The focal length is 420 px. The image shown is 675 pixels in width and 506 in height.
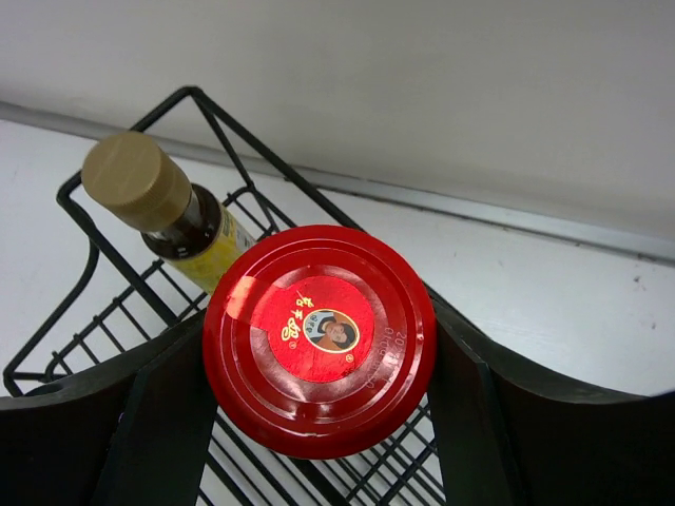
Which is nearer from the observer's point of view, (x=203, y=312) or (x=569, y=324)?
(x=203, y=312)

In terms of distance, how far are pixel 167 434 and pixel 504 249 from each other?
0.395 meters

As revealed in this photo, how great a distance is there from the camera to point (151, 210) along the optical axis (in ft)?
0.468

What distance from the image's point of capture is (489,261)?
0.420 m

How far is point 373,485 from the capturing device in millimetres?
369

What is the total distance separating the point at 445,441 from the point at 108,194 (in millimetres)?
127

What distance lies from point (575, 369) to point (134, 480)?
40.8 cm

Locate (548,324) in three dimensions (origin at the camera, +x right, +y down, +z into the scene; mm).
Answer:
(201, 65, 398)

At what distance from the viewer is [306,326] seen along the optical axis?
11.5 centimetres

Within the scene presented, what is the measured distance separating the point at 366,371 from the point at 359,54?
263 millimetres

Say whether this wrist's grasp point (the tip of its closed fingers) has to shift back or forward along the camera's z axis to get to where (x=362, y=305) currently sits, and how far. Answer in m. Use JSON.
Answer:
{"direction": "back", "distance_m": 0.032}

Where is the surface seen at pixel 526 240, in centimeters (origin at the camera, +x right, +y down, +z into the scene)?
(19.2, -1.6, 42.6)

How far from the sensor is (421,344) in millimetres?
115

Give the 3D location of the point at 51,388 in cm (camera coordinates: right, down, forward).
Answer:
(-5.3, 2.4, 7.5)

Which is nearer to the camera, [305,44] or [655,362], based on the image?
[305,44]

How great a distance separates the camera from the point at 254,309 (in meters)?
0.117

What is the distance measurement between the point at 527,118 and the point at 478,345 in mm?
279

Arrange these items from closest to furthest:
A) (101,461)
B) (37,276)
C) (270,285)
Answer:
(101,461)
(270,285)
(37,276)

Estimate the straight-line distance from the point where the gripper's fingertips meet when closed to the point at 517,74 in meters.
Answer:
0.234

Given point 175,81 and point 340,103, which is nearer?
point 340,103

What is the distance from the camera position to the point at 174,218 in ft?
0.507

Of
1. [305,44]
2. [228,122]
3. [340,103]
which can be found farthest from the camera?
[340,103]

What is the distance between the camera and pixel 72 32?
1.182ft

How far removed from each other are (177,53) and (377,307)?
1.100 ft

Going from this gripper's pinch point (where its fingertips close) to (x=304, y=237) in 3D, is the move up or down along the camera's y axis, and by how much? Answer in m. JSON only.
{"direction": "up", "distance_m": 0.025}

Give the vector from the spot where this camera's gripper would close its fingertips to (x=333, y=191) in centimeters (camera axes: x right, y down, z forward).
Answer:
(-0.1, -9.1, 31.5)

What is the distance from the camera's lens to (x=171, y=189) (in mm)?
145
